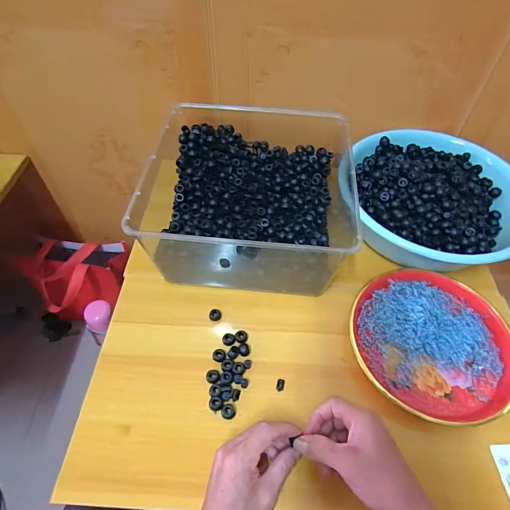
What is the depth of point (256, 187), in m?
0.52
